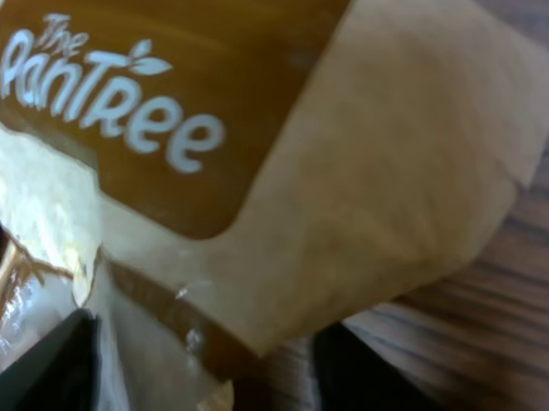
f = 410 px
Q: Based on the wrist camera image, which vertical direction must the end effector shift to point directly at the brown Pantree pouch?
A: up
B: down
A
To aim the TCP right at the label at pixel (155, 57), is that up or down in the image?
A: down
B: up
B
